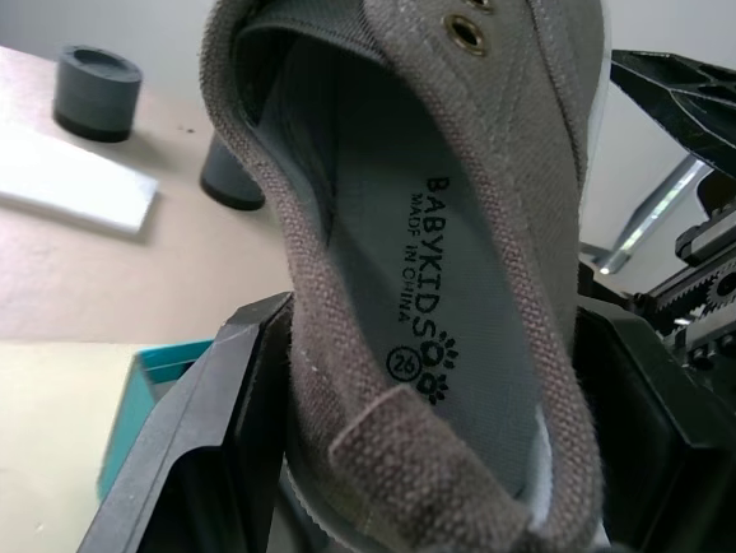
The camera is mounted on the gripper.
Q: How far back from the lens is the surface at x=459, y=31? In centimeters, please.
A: 6.8 cm
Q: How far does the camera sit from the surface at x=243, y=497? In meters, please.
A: 0.064 m
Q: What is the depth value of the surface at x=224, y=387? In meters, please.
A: 0.068 m
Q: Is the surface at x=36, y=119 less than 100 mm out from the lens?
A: no
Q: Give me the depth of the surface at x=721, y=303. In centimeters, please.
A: 13.6 cm
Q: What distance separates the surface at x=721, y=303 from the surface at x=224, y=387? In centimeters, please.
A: 13.6 cm
